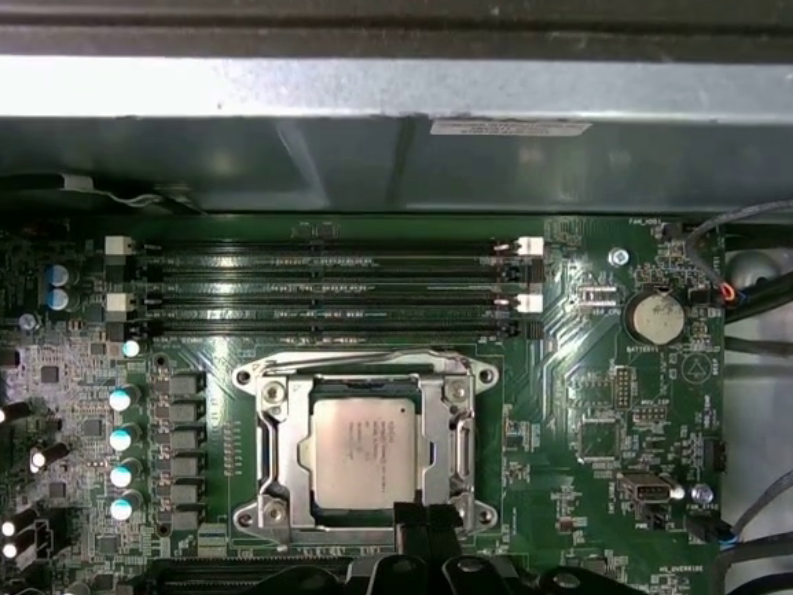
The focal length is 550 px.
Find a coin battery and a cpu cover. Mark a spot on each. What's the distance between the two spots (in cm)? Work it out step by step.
Coin battery: pixel (657, 318), depth ≈ 20.9 cm
Cpu cover: pixel (285, 455), depth ≈ 20.5 cm
Gap across the image ≈ 15.2 cm
Depth gap = 20.9 − 20.5 = 0.4 cm
Distance = √(gap across the image² + depth gap²) = √(15.2² + 0.4²) = 15.2 cm
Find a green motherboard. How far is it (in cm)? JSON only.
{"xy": [593, 426], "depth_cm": 21.5}
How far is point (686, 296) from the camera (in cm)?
21.5
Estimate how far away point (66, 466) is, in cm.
20.9
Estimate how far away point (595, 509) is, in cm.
21.6
